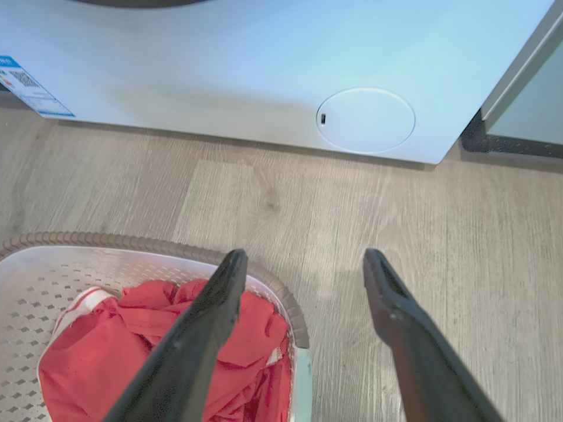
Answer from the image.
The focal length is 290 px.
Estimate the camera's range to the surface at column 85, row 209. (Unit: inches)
It's 16.9 inches away.
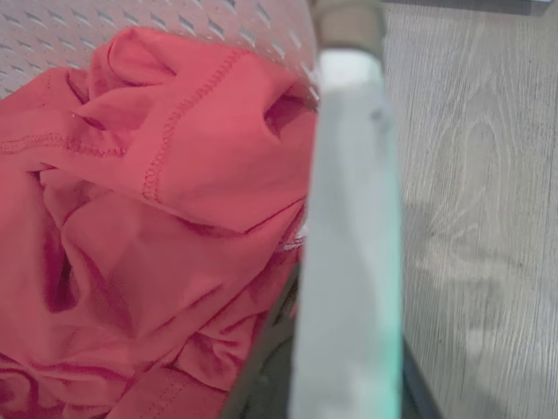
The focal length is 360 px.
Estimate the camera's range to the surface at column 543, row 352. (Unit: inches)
It's 11.8 inches away.
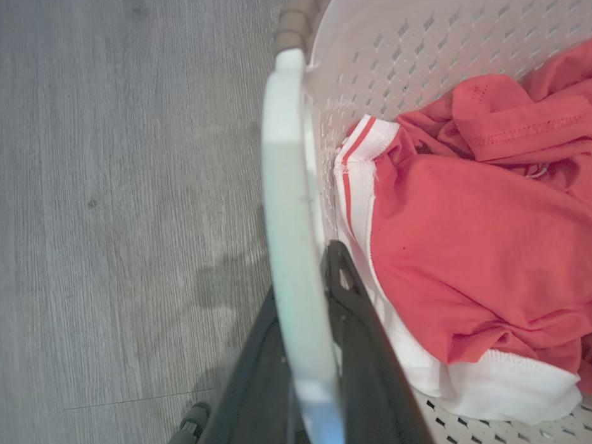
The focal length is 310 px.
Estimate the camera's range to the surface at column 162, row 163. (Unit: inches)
It's 15.1 inches away.
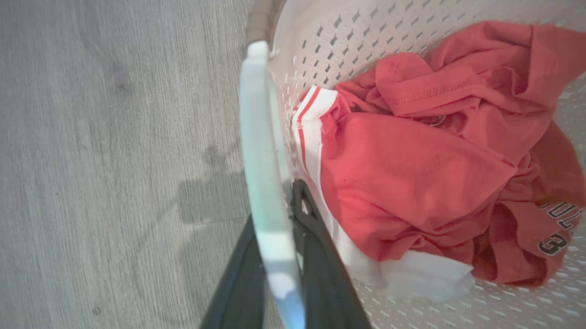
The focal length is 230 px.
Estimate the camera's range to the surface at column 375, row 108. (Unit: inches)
It's 7.2 inches away.
